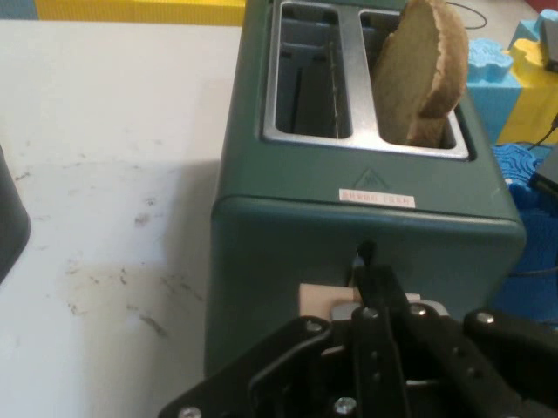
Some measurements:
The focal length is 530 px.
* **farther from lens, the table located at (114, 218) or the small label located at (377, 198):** table
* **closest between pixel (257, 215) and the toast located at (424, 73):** pixel (257, 215)
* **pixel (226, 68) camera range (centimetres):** 55.2
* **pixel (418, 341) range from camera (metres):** 0.124
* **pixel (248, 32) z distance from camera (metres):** 0.294
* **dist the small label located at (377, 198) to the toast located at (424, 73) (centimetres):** 7.8
